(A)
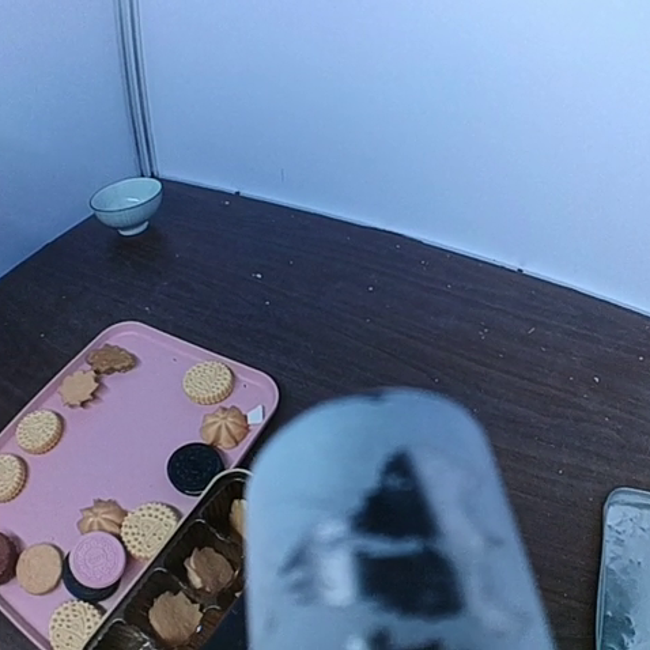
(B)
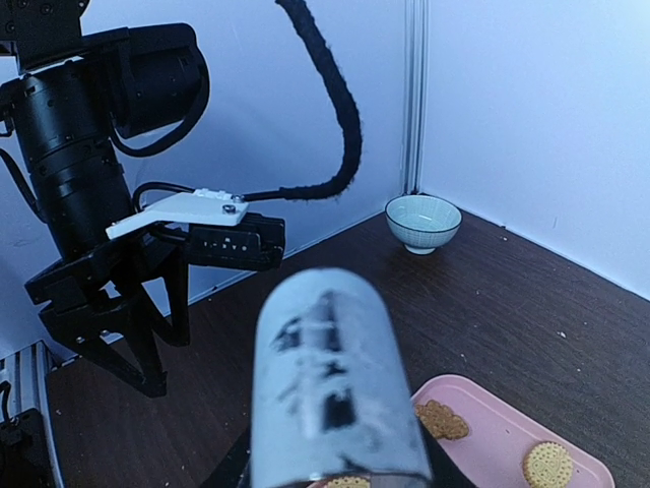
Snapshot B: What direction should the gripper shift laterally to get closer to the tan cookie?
right

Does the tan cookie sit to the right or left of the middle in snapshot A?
left

